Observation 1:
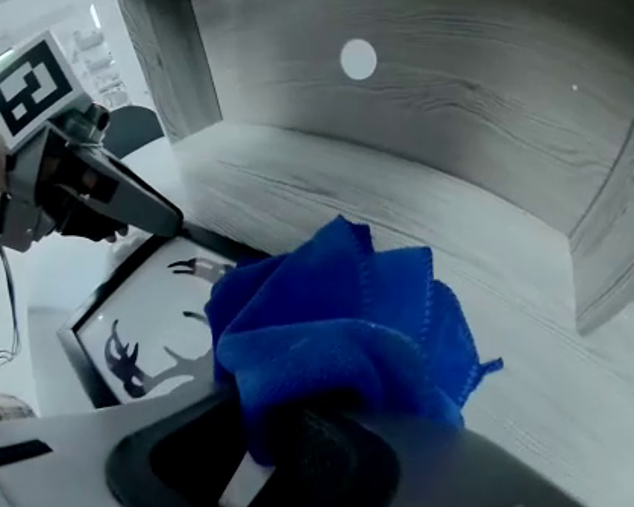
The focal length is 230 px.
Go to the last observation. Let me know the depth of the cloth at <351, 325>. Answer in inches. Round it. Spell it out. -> four inches
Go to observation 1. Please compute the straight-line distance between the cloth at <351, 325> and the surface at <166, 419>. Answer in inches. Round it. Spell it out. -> three inches
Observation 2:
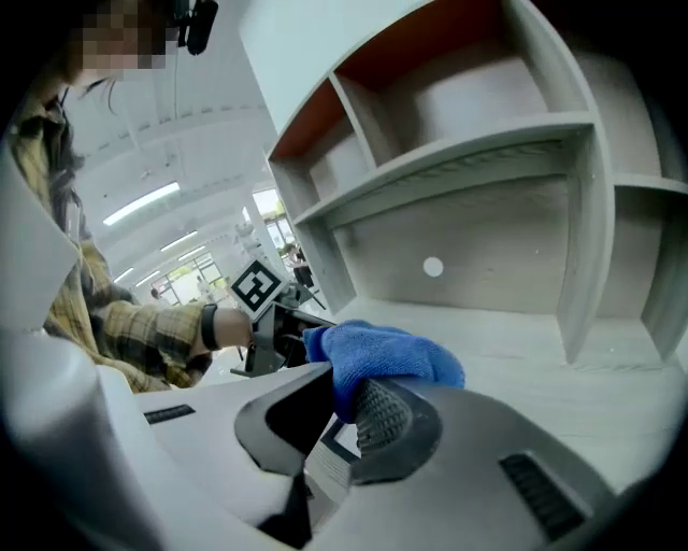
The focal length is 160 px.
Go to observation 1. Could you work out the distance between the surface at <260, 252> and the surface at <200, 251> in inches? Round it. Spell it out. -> two inches
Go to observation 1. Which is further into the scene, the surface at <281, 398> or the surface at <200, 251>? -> the surface at <200, 251>
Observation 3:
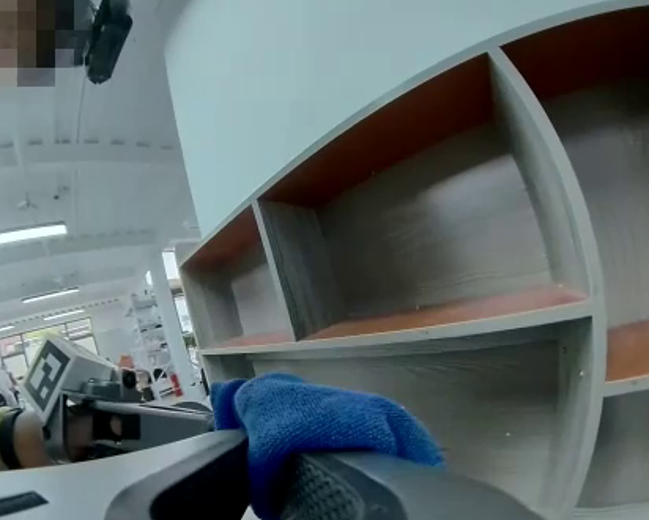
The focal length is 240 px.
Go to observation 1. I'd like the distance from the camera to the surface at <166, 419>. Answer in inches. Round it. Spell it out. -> two inches
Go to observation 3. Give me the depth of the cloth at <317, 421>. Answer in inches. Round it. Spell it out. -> three inches
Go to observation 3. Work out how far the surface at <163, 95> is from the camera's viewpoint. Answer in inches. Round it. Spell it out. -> fifty-eight inches
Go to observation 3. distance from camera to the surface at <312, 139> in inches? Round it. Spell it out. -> seventeen inches
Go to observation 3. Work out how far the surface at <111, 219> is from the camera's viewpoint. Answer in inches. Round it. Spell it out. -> ninety-six inches
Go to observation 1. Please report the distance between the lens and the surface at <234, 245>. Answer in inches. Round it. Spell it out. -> seven inches
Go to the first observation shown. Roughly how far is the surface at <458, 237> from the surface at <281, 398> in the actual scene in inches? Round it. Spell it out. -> eight inches
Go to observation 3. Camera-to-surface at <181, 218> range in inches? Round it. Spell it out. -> one hundred twenty-nine inches
